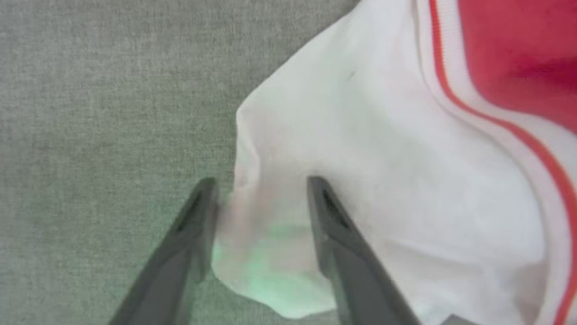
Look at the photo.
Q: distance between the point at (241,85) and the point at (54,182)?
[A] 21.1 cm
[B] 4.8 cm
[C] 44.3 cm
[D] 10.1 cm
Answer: D
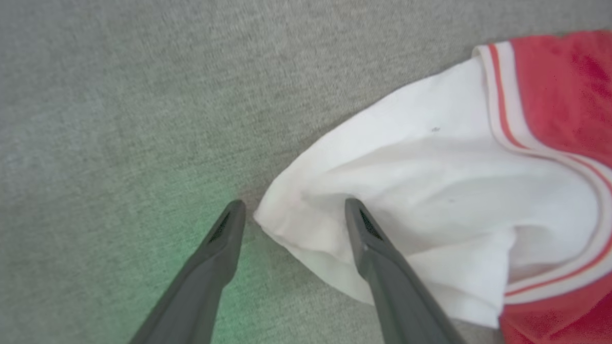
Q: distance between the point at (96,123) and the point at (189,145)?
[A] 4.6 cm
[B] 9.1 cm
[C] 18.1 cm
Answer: A
